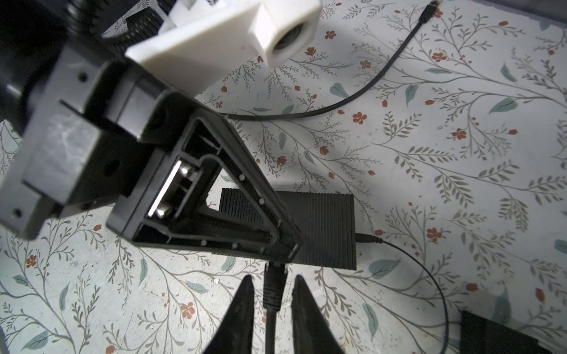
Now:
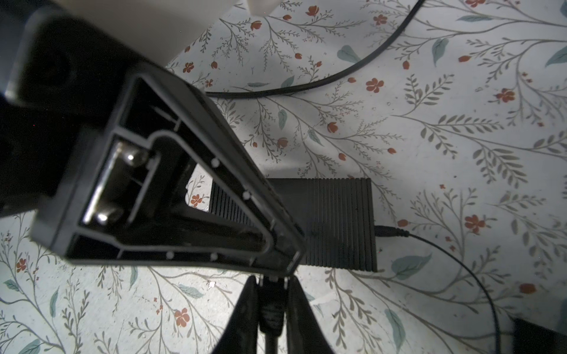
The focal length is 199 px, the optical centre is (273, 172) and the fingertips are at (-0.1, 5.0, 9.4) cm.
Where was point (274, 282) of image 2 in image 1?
[277, 267]
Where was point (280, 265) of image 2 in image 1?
[283, 254]
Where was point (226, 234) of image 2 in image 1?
[242, 230]
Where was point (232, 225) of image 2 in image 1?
[245, 223]
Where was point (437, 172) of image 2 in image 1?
[406, 192]
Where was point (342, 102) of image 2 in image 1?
[333, 130]
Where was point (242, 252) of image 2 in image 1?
[255, 243]
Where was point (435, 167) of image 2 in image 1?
[405, 188]
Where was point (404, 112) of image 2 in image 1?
[382, 142]
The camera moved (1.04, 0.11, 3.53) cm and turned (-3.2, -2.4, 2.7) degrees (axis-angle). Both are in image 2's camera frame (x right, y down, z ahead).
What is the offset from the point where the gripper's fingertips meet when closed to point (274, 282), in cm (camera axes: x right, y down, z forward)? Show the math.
Match in image 1: (277, 267)
Lens distortion: small
Corrected for the turn = (277, 267) rotated by (3.2, 2.4, -2.7) degrees = (289, 253)
Shift in y = 253 − 282 = -29 px
Pixels from centre = 253 − 172 = 81 px
Depth = (focal length × move down − pixels from centre × move ahead) / shift = (199 × 0.11 − 81 × 3.53) / (-29) = (21.89 − 285.93) / (-29) = -264.04 / (-29) = 9.1 cm
Right of the camera ≈ 0.1 cm
Down from the camera ≈ 4.7 cm
Offset = (right, down, depth) − fingertips = (0.1, 4.7, 9.1) − (-0.1, 5.0, 9.4) = (0.2, -0.3, -0.3) cm
If I closed now, would that point be between the fingertips? yes
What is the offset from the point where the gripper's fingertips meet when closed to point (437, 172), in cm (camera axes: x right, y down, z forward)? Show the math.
Match in image 1: (406, 192)
Lens distortion: small
Corrected for the turn = (406, 192) rotated by (3.2, 2.4, -2.7) degrees = (419, 175)
Shift in x = 419 − 437 = -18 px
Pixels from centre = 419 − 273 = 146 px
Depth = (focal length × move right − pixels from centre × move ahead) / shift = (199 × 1.04 − 146 × 3.53) / (-18) = (206.96 − 515.38) / (-18) = -308.42 / (-18) = 17.1 cm
Right of the camera = (x − centre x) × depth / focal length = (437 − 273) × 17.1 / 199 = 14.1 cm
Down from the camera = (y − centre y) × depth / focal length = (172 − 172) × 17.1 / 199 = 0.0 cm
Offset = (right, down, depth) − fingertips = (14.1, 0.0, 17.1) − (-0.1, 5.0, 9.4) = (14.2, -5.0, 7.7) cm
If I closed now, would that point be between the fingertips? no
